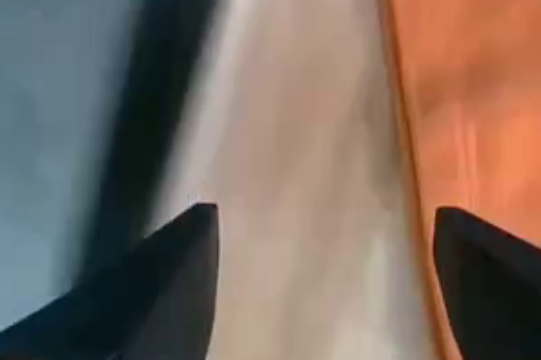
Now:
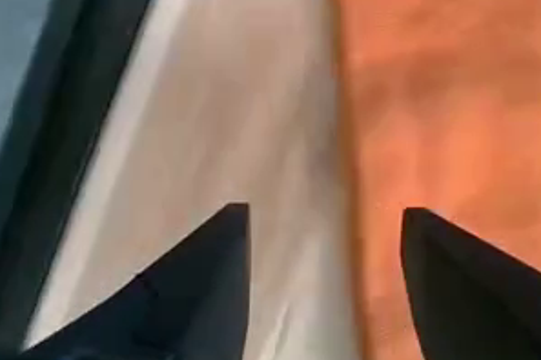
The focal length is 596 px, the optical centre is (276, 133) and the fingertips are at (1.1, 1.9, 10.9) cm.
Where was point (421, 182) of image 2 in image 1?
[477, 178]
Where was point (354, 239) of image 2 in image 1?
[419, 235]
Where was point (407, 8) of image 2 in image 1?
[456, 12]
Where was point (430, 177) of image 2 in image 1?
[486, 173]
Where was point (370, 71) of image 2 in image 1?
[423, 72]
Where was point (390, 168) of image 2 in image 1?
[448, 166]
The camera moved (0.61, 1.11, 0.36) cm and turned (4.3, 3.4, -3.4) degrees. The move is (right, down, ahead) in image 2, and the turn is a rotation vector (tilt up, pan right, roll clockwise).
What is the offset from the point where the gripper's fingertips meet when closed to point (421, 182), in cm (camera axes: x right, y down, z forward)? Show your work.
Match in image 1: (477, 178)
Lens distortion: small
Corrected for the turn = (477, 178) rotated by (-4.3, -3.4, 3.4) degrees = (436, 233)
Shift in y = 233 - 182 = 51 px
Pixels from centre = 233 - 133 = 100 px
Depth = (focal length · move down - pixels from centre · move ahead) / shift = (596 · 1.11 - 100 · 0.36) / 51 = (661.56 - 36) / 51 = 625.56 / 51 = 12.3 cm
Right of the camera = (x - centre x) · depth / focal length = (421 - 276) · 12.3 / 596 = 3.0 cm
Down from the camera = (y - centre y) · depth / focal length = (182 - 133) · 12.3 / 596 = 1.0 cm
From the fingertips = (right, down, depth) - fingertips = (3.0, 1.0, 12.3) - (1.1, 1.9, 10.9) = (1.9, -0.9, 1.4) cm
Between the fingers? no
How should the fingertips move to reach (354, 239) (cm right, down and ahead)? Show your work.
Match in image 1: (419, 235)
Lens distortion: small
Corrected for the turn = (419, 235) rotated by (-4.3, -3.4, 3.4) degrees = (376, 288)
Shift in y = 288 - 239 = 49 px
Pixels from centre = 288 - 133 = 155 px
Depth = (focal length · move down - pixels from centre · move ahead) / shift = (596 · 1.11 - 155 · 0.36) / 49 = (661.56 - 55.8) / 49 = 605.76 / 49 = 12.4 cm
Right of the camera = (x - centre x) · depth / focal length = (354 - 276) · 12.4 / 596 = 1.6 cm
Down from the camera = (y - centre y) · depth / focal length = (239 - 133) · 12.4 / 596 = 2.2 cm
From the fingertips = (right, down, depth) - fingertips = (1.6, 2.2, 12.4) - (1.1, 1.9, 10.9) = (0.5, 0.3, 1.5) cm
Between the fingers? maybe
